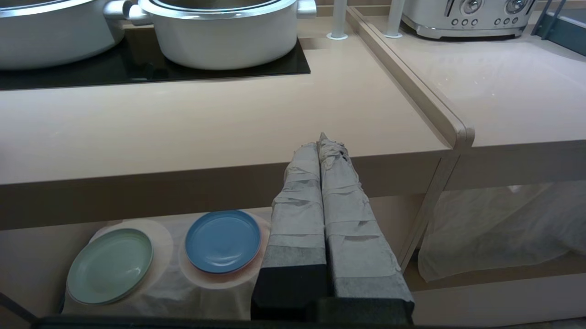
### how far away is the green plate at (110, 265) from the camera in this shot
713 millimeters

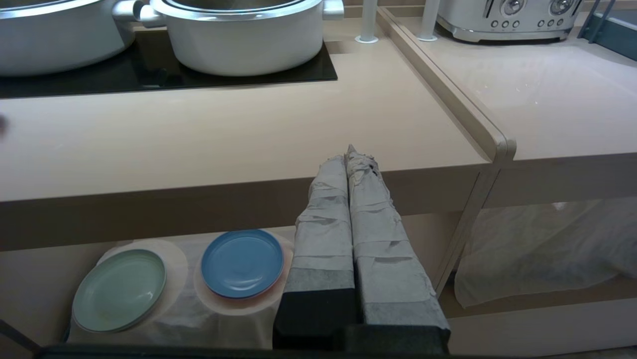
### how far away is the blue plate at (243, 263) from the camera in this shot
763 millimeters

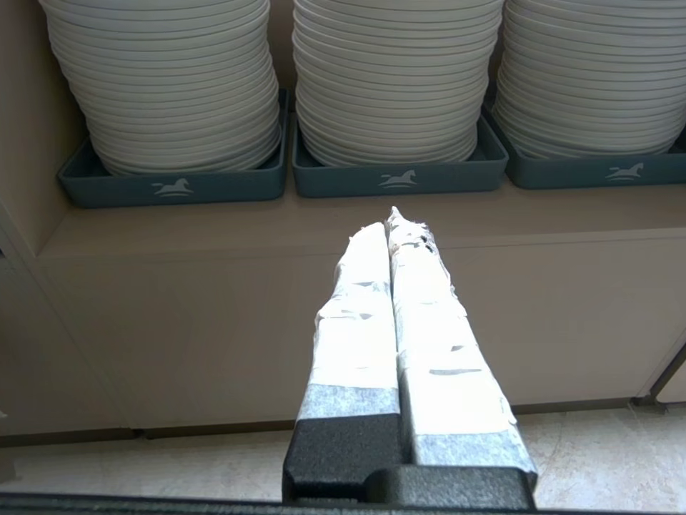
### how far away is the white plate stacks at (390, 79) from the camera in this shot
468 millimeters

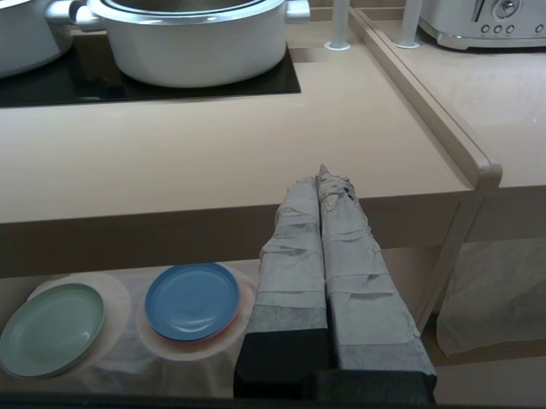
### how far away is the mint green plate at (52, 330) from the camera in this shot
732 millimeters

